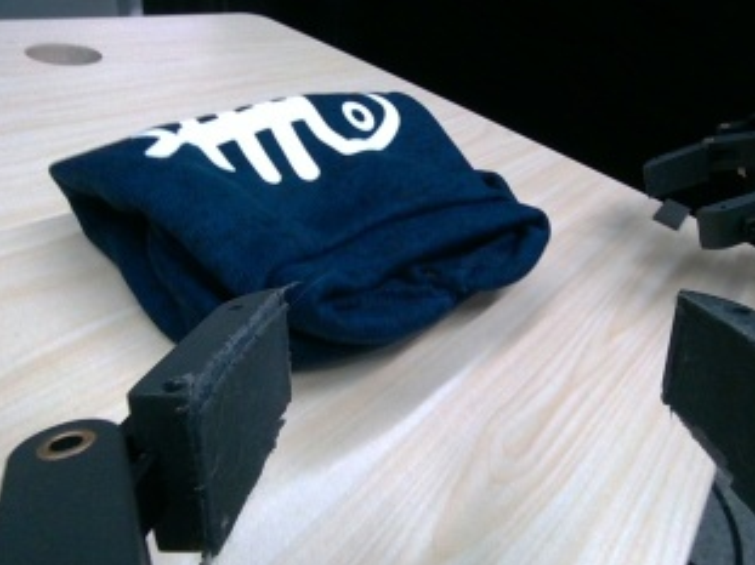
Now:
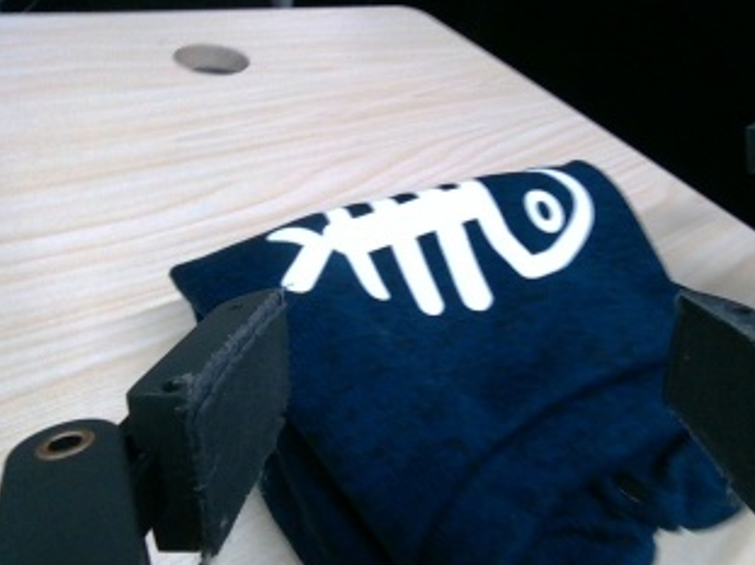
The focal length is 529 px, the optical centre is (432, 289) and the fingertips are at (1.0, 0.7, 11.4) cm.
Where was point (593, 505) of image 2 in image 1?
[401, 282]
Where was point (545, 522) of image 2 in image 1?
[364, 289]
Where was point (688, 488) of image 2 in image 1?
[473, 268]
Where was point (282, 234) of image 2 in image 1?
[143, 133]
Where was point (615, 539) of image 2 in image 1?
[417, 296]
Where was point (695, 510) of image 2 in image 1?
[476, 276]
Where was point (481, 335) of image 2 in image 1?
[313, 195]
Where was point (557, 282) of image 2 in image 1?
[369, 156]
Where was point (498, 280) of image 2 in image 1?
[323, 157]
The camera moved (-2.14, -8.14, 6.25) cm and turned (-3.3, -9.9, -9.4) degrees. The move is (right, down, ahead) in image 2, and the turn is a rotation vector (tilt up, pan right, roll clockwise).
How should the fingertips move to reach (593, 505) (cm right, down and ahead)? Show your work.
Same point in image 1: (401, 282)
Lens distortion: small
With the camera's turn undone = (401, 282) rotated by (3.3, 9.9, 9.4) degrees = (496, 254)
Parallax in y = 254 − 505 = -251 px
Pixels from centre = 254 − 289 = -35 px
Depth = (focal length × move down − pixels from centre × move ahead) / parallax = (529 × (-8.14) − (-35) × 6.25) / (-251) = (-4306.06 − (-218.75)) / (-251) = -4087.31 / (-251) = 16.3 cm
Right of the camera = (x − centre x) × depth / focal length = (593 − 432) × 16.3 / 529 = 5.0 cm
Down from the camera = (y − centre y) × depth / focal length = (505 − 289) × 16.3 / 529 = 6.7 cm
Offset = (right, down, depth) − fingertips = (5.0, 6.7, 16.3) − (1.0, 0.7, 11.4) = (4.0, 6.0, 4.9) cm
If I closed now, would that point be between the fingertips? no
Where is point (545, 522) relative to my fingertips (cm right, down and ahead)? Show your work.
Same point in image 1: (364, 289)
Lens distortion: small
With the camera's turn undone = (364, 289) rotated by (3.3, 9.9, 9.4) degrees = (459, 255)
Parallax in y = 255 − 522 = -267 px
Pixels from centre = 255 − 289 = -34 px
Depth = (focal length × move down − pixels from centre × move ahead) / parallax = (529 × (-8.14) − (-34) × 6.25) / (-267) = (-4306.06 − (-212.5)) / (-267) = -4093.56 / (-267) = 15.3 cm
Right of the camera = (x − centre x) × depth / focal length = (545 − 432) × 15.3 / 529 = 3.3 cm
Down from the camera = (y − centre y) × depth / focal length = (522 − 289) × 15.3 / 529 = 6.7 cm
Offset = (right, down, depth) − fingertips = (3.3, 6.7, 15.3) − (1.0, 0.7, 11.4) = (2.3, 6.0, 3.9) cm
If I closed now, would that point be between the fingertips? no
